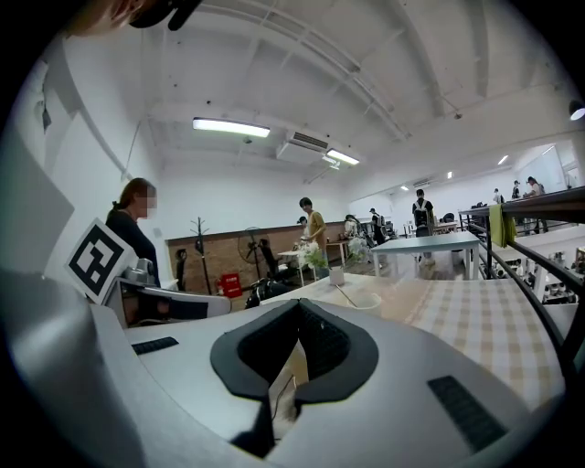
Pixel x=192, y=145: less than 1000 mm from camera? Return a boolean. false
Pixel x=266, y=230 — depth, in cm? Somewhere near 328 cm.
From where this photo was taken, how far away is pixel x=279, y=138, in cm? About 261 cm.
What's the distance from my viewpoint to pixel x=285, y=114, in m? Maybe 2.20 m.
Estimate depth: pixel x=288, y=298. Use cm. Roughly 68 cm.
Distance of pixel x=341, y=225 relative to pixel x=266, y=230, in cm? I'd say 278 cm.
